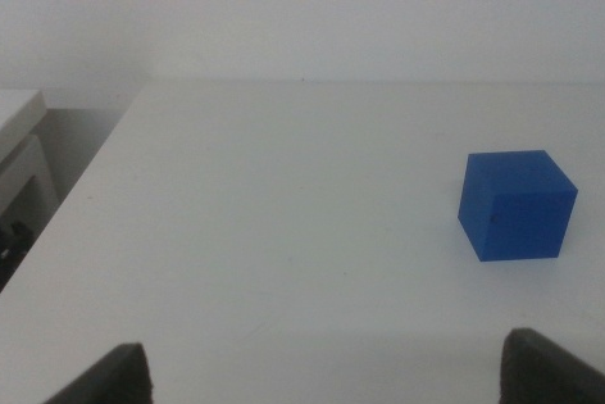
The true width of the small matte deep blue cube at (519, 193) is 3 inches.
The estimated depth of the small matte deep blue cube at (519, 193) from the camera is 13 inches.
